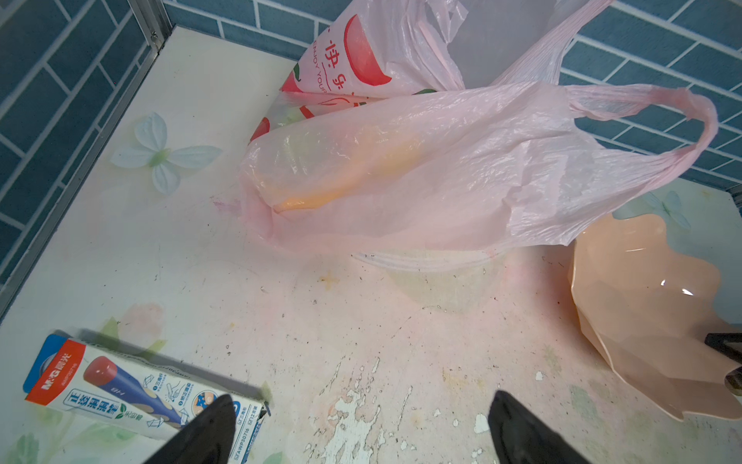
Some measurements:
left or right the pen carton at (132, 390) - Left
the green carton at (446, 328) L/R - Not in this picture
